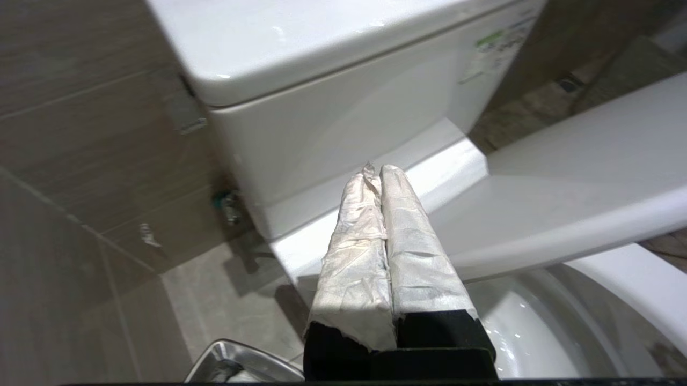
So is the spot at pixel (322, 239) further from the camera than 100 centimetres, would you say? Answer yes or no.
No
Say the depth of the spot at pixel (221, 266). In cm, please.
About 99.5 centimetres
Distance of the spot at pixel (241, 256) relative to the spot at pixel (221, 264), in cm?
About 6.1 centimetres
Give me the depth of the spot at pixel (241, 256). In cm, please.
About 100.5 centimetres
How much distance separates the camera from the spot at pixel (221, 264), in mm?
About 998 millimetres
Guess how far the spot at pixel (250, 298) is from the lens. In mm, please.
About 946 millimetres
